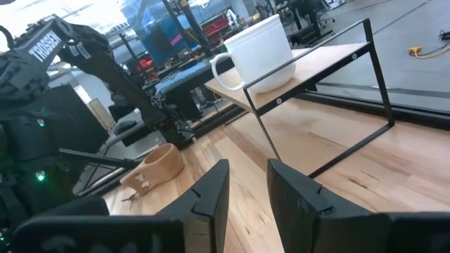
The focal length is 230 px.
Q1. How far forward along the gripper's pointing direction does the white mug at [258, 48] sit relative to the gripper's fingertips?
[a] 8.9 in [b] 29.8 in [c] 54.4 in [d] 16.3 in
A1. [a] 8.9 in

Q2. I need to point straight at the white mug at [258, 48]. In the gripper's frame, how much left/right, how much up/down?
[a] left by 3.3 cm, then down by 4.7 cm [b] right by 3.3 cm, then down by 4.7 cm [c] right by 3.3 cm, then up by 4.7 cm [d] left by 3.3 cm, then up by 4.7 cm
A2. [c] right by 3.3 cm, then up by 4.7 cm

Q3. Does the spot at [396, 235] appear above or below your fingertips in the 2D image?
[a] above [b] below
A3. [b] below

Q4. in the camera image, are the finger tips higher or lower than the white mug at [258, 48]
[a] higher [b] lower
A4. [b] lower

